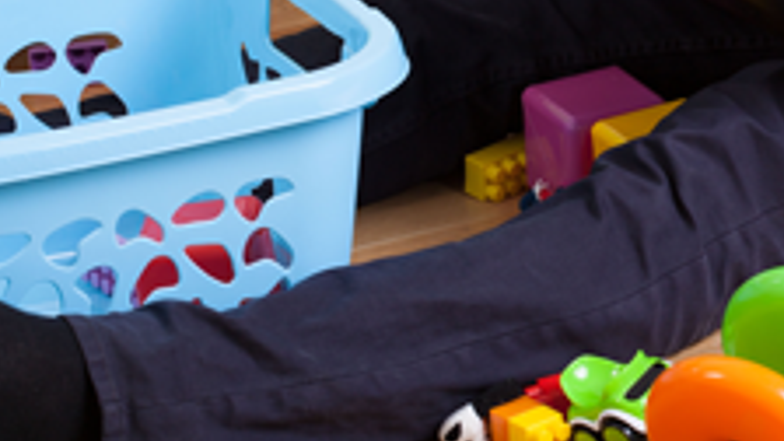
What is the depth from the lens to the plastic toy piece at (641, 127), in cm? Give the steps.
Opposite edges: (591, 142), (683, 100)
Physical size parallel to the image plane: about 7.3 cm
Size in pixels = sqrt((683 - 591)^2 + (142 - 100)^2) = 101 px
Focal length: about 4520 px
Depth = focal length * physical size / size in pixels = 4520 * 7.3 / 101 = 326.7 cm
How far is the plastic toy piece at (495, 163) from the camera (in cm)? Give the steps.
Opposite edges: (498, 141), (498, 202)
Physical size parallel to the image plane: about 4.6 cm
Size in pixels = 202 - 141 = 61 px
Depth = focal length * physical size / size in pixels = 4520 * 4.6 / 61 = 340.9 cm
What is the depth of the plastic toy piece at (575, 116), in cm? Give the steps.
Opposite edges: (537, 198), (650, 89)
Physical size parallel to the image plane: about 11.6 cm
Size in pixels = sqrt((650 - 537)^2 + (198 - 89)^2) = 157 px
Depth = focal length * physical size / size in pixels = 4520 * 11.6 / 157 = 334.0 cm
